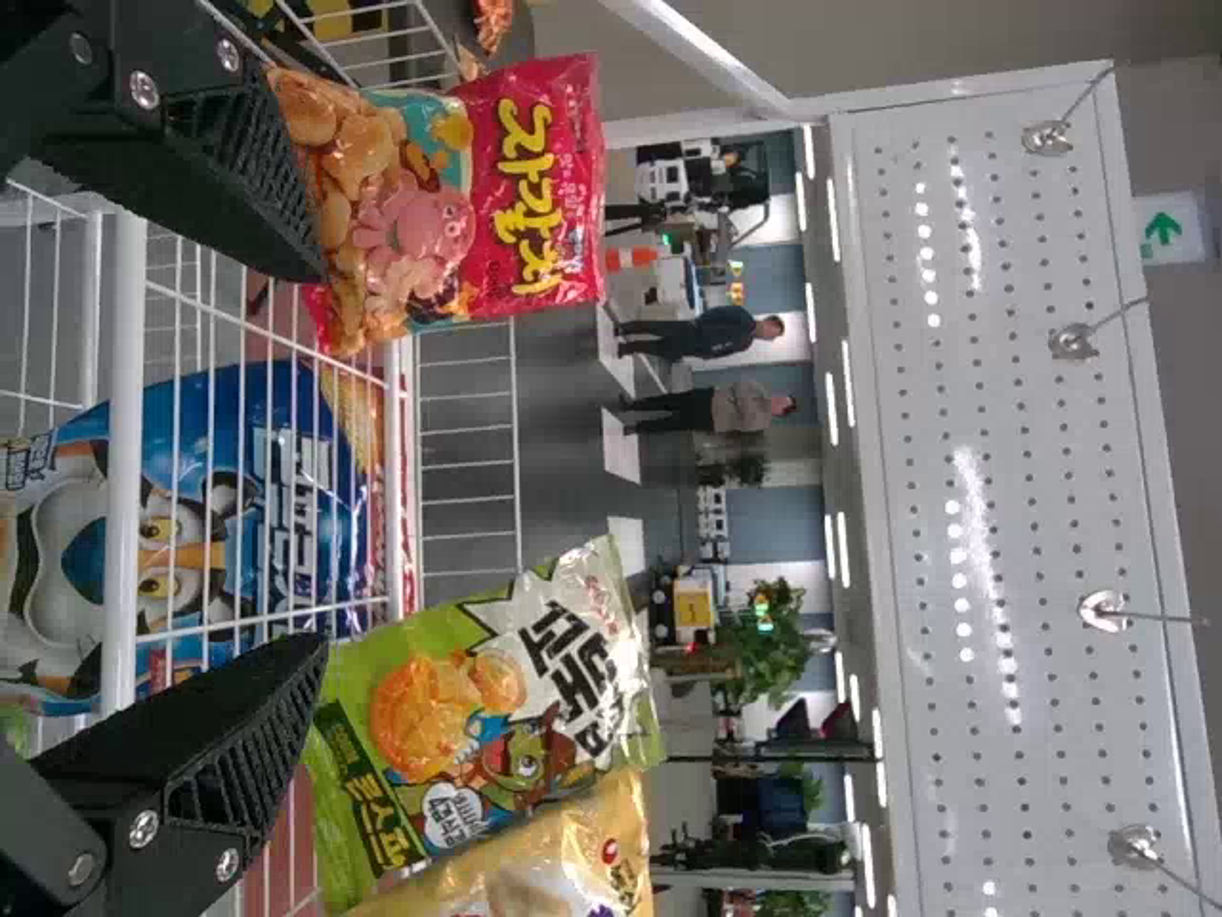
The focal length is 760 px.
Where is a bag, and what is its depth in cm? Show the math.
Position in the image: (482, 707)
Edge pixels: (313, 790), (642, 647)
Apparent size = sqrt((642 - 313)^2 + (790 - 647)^2) = 359 px
Actual size: about 23.0 cm
Distance = focal length * actual size / apparent size = 760 * 23.0 / 359 = 48.7 cm
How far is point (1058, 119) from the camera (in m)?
0.518
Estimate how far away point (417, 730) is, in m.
0.440
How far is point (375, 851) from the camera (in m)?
0.435
